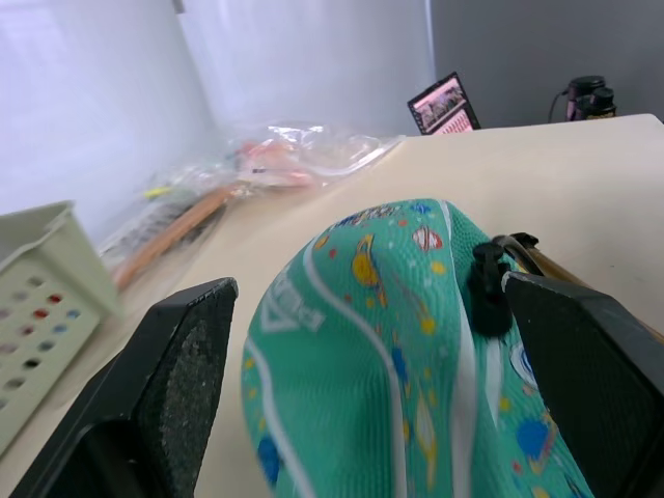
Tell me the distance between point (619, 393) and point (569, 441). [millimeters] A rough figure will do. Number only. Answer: 20
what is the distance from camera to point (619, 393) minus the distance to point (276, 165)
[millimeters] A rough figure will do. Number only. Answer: -585
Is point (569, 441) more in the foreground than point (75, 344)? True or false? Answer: true
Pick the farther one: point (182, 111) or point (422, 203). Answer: point (182, 111)
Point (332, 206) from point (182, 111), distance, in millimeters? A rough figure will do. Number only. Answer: 514
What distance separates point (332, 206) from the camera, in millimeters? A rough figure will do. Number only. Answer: 564
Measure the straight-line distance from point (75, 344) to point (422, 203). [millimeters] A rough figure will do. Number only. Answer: 347
